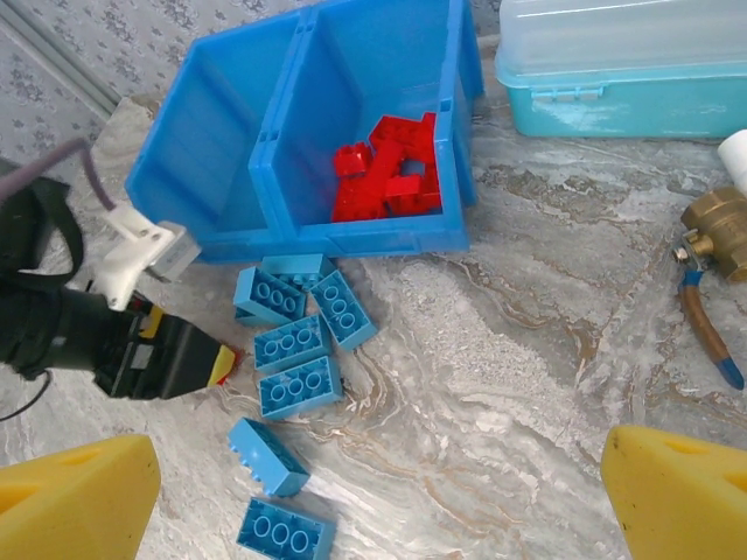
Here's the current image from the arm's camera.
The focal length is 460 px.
Rejecting the object shown higher in the frame, which of the light blue bricks or the red legos would be chosen? Answer: the light blue bricks
From the camera's view, which side of the red legos should I push, left or right, to slide it toward the brass fitting? Answer: left
If a crop box centered on the brass fitting were slid until it was centered on the red legos, would it slide right or left? Answer: left
If I crop the image to keep only what lies left of the gripper, will the light blue bricks still be in the crop? Answer: yes
